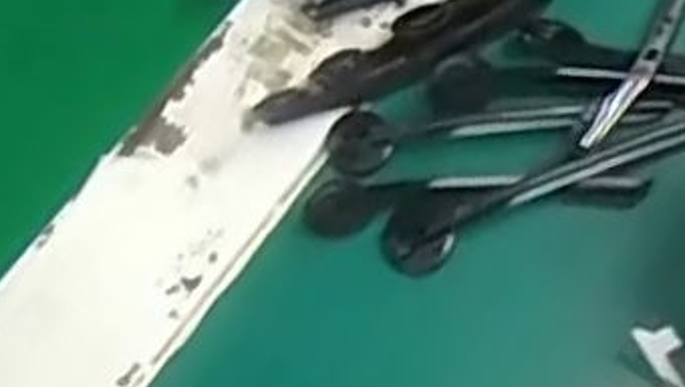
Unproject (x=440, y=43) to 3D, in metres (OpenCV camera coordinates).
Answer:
(0.022, -0.034, 0.283)

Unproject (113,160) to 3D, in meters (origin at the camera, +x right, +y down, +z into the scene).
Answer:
(-0.052, -0.008, 0.279)

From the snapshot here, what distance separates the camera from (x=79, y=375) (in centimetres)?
25.8

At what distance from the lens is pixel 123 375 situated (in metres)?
0.26

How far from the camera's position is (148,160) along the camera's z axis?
278mm

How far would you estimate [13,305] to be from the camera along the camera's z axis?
0.27m

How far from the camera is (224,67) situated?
0.29m

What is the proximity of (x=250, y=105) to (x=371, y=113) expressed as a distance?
2.8 cm

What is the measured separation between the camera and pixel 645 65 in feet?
0.91

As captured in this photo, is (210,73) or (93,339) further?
(210,73)

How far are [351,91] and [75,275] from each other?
7.4 centimetres

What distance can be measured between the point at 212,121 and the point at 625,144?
0.302ft

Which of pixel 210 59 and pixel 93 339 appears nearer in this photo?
pixel 93 339

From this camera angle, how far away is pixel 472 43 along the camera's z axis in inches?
11.15

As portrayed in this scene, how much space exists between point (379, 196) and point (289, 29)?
49 mm

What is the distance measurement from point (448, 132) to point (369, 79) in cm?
2.2

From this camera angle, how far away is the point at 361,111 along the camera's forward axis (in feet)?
0.91

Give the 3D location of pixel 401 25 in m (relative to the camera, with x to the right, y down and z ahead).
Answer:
(0.014, -0.039, 0.283)

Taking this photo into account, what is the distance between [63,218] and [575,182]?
11.3 cm

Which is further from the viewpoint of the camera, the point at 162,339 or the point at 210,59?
the point at 210,59

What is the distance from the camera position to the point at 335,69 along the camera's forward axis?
0.28 m
